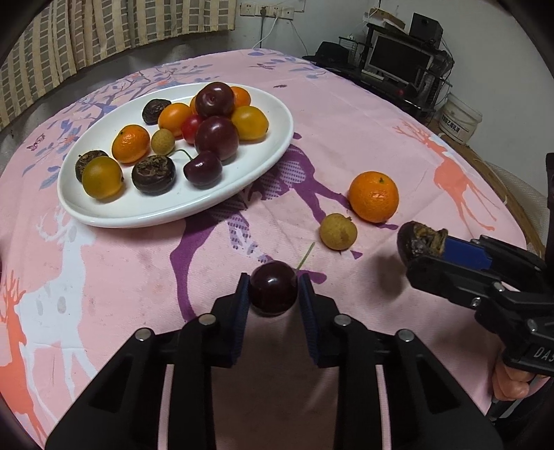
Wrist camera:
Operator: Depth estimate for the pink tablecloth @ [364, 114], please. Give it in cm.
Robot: 29.4 cm
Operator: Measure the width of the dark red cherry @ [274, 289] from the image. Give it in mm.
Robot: 25 mm
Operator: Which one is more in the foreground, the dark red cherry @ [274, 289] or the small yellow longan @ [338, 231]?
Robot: The dark red cherry
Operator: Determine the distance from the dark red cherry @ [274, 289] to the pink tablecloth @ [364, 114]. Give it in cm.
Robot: 32.5 cm
